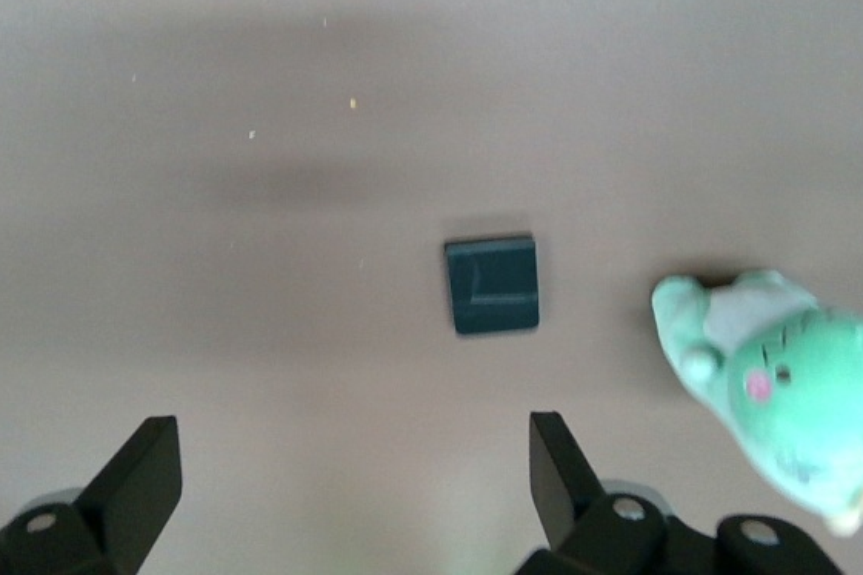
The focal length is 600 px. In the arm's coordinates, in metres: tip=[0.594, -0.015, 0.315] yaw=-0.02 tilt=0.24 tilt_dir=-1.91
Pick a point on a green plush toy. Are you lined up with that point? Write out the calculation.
Green plush toy: pixel (782, 391)
Spot straight below the gripper: (407, 147)
Error right in the picture ≈ 0.223 m
Error up in the picture ≈ -0.105 m
Picture right, in the arm's axes = (cos(yaw), sin(yaw)) = (cos(-0.02), sin(-0.02)) = (1.000, -0.020)
Picture up, in the arm's axes = (-sin(yaw), cos(yaw)) = (0.020, 1.000)
Move = error right × picture right + error up × picture up = 0.223 × (1.000, -0.020) + (-0.105) × (0.020, 1.000) = (0.221, -0.109) m
Target = tip + move = (0.594, -0.015) + (0.221, -0.109) = (0.815, -0.124) m
Distance to move = √(0.221² + (-0.109)²) = 0.246 m
Lined up (within 0.02 m)? 0.246 ≥ 0.02, so no
